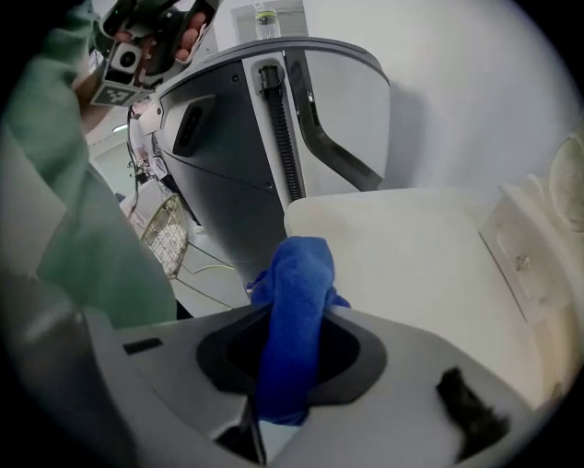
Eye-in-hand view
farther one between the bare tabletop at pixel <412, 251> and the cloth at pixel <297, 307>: the bare tabletop
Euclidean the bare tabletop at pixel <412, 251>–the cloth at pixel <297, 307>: 15.9 cm
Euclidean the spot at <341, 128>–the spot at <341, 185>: 13.7 cm
